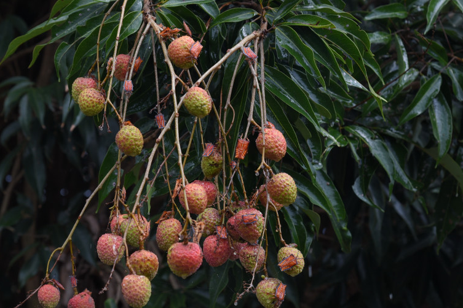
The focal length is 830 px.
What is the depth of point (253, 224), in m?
0.73
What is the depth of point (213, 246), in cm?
76.4
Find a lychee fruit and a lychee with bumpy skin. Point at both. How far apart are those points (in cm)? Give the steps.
Lychee fruit: at (184, 259), depth: about 71.8 cm
Lychee with bumpy skin: at (271, 143), depth: about 73.5 cm
Difference across the image: about 12.6 cm
Depth difference = 73.5 - 71.8 = 1.7 cm
Total distance = sqrt(difference across the image^2 + depth difference^2) = sqrt(12.6^2 + 1.7^2) = 12.7 cm
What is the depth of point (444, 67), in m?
1.04
